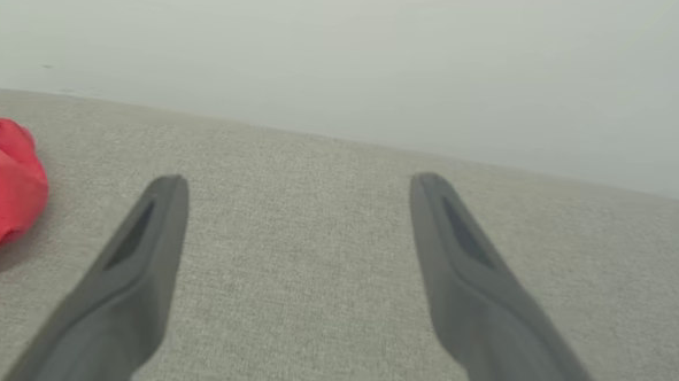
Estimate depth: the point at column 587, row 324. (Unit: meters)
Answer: About 0.318 meters.
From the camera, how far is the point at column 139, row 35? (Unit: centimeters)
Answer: Roughly 64.3 centimeters.
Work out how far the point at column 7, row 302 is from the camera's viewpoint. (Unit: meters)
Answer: Estimated at 0.270 meters.
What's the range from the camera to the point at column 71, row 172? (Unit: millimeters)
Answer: I'd say 369 millimeters.
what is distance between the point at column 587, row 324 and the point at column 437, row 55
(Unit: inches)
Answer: My estimate is 15.0 inches.
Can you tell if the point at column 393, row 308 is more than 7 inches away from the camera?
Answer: yep
